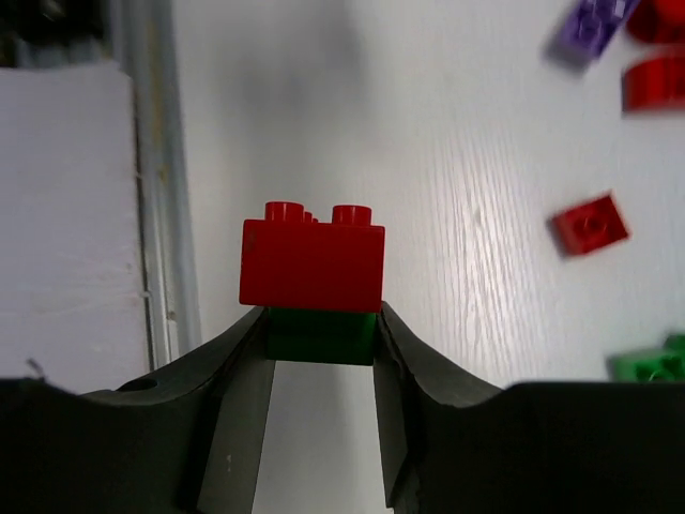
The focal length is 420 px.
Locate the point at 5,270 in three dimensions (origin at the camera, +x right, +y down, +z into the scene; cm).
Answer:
(-27.2, 0.6, 33.5)

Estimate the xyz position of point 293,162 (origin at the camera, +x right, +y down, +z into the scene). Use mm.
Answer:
(-36, -75, 311)

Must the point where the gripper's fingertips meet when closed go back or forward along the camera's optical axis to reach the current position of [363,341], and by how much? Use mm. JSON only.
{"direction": "back", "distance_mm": 28}

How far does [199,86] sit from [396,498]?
330 mm

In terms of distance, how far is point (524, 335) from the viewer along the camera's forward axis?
282 millimetres

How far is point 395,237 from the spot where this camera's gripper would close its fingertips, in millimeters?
159

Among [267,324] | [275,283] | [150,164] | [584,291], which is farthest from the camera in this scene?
[150,164]

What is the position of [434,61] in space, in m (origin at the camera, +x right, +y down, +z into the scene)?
(0.066, -0.146, 0.302)

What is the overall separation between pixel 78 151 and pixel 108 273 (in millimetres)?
103

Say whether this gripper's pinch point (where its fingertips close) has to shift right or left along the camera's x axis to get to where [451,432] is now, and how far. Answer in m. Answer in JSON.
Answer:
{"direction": "right", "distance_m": 0.019}

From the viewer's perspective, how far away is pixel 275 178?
0.31 meters

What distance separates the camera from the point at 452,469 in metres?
0.05

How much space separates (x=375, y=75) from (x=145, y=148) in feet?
0.61

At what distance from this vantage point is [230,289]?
1.020 ft

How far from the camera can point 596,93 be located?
0.29 meters

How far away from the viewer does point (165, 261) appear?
1.050 ft

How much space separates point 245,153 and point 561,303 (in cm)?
24.9

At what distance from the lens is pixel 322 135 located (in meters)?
0.31

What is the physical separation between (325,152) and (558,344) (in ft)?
0.69

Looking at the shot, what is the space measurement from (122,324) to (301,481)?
0.581ft

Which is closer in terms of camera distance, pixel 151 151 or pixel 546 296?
pixel 546 296

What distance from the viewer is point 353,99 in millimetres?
308

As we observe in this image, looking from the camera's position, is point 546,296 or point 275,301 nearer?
point 275,301

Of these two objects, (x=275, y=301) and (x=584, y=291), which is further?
(x=584, y=291)

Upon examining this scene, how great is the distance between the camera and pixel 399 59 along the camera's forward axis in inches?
12.03

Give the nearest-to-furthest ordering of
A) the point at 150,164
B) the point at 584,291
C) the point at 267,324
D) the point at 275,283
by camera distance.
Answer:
the point at 275,283, the point at 267,324, the point at 584,291, the point at 150,164

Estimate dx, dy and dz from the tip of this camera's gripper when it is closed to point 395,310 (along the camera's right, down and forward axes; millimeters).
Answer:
(43, 16, 145)
